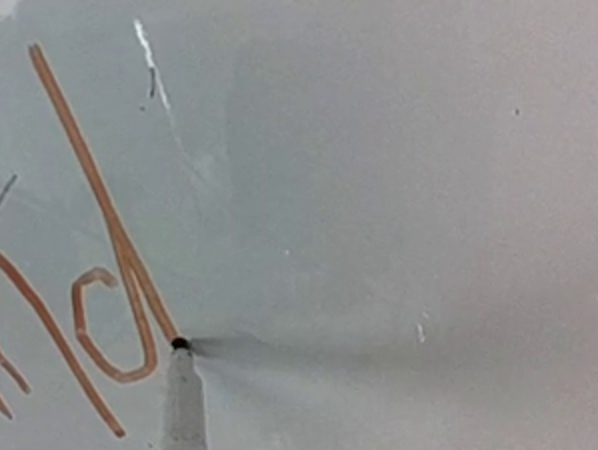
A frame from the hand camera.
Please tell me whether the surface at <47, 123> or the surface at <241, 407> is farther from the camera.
surface at <241, 407>

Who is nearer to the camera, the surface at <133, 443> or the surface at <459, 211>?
surface at <459, 211>

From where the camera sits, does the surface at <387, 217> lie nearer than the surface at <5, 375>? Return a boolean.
true

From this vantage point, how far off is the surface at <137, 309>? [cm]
13.3

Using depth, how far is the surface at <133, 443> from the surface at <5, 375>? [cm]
3.4

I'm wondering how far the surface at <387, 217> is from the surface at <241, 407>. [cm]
5.3

